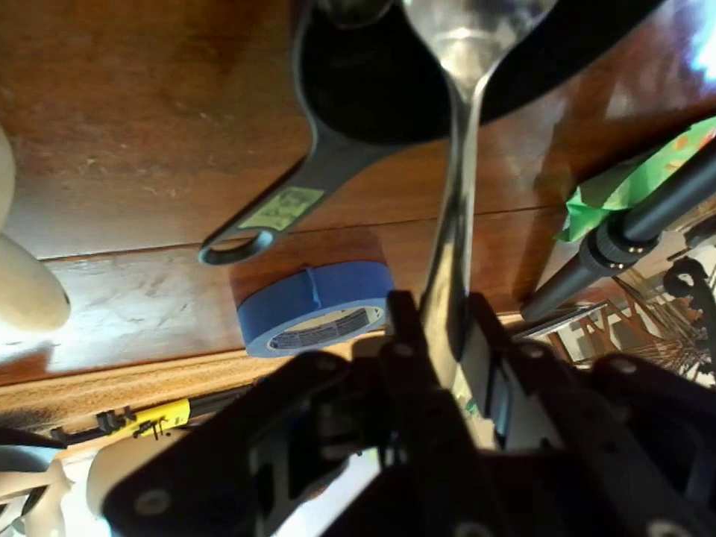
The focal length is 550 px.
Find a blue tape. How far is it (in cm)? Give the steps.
Pixel: (341, 289)
Edge pixels: (241, 327), (393, 286)
Span in the image = sqrt((393 - 241)^2 + (327 - 286)^2) = 157 px
True span ≈ 10.0 cm
Distance = focal length * true span / span in the image = 550 * 10.0 / 157 = 35.0 cm
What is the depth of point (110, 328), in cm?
32.1
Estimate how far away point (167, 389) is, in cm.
46.4
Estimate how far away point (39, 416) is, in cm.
42.5
